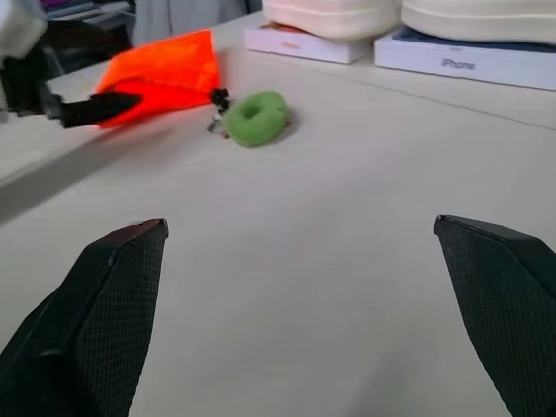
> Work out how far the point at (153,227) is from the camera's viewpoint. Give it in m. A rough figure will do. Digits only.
0.09
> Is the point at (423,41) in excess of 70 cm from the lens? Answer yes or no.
no
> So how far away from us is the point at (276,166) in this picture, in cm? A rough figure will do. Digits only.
28
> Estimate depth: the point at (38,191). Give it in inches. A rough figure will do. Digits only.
12
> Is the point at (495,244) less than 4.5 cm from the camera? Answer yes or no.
no
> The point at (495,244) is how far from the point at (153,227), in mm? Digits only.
74
